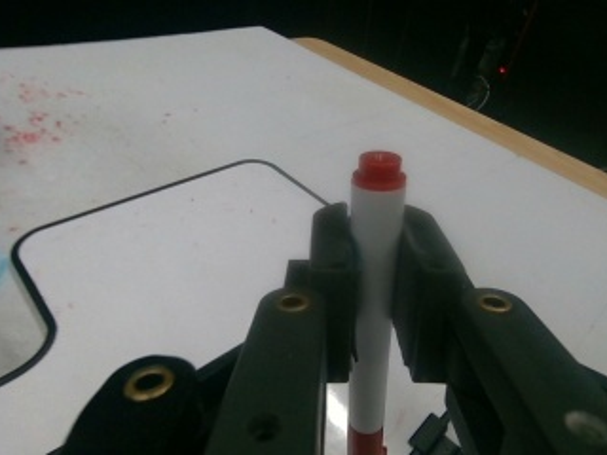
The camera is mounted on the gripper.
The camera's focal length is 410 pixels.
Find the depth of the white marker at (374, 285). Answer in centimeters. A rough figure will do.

9 centimeters

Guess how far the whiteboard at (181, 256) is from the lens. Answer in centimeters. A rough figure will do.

22 centimeters

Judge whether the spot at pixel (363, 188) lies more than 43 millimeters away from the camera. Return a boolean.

true

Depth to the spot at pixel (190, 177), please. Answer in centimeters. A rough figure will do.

27 centimeters

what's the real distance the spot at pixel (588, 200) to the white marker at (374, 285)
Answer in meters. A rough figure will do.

0.31 meters

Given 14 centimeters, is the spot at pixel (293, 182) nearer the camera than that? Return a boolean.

false

